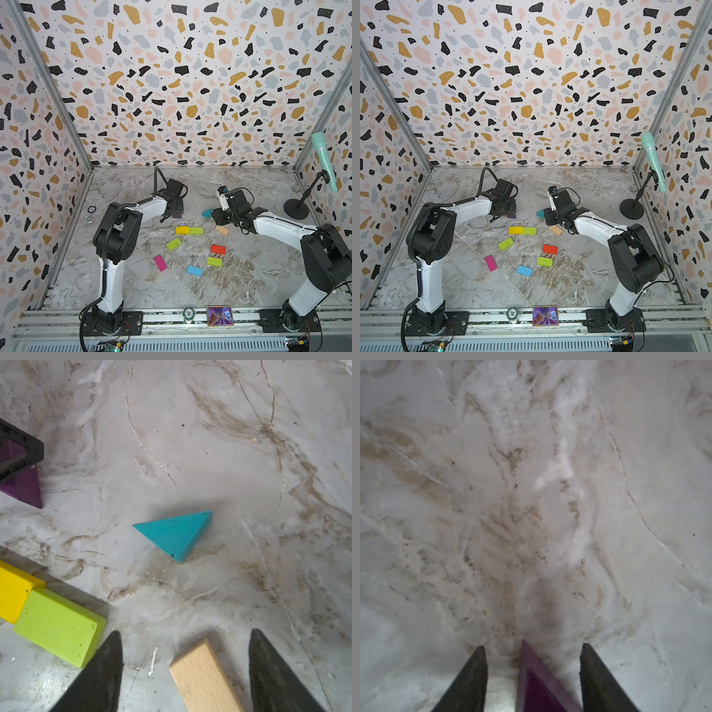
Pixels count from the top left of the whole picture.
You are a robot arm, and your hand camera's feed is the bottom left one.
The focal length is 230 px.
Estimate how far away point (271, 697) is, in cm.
7.2
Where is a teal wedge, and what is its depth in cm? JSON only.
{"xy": [178, 533], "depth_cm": 15.7}
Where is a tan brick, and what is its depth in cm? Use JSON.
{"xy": [205, 681], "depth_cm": 14.7}
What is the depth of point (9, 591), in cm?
17.5
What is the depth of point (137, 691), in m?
0.162
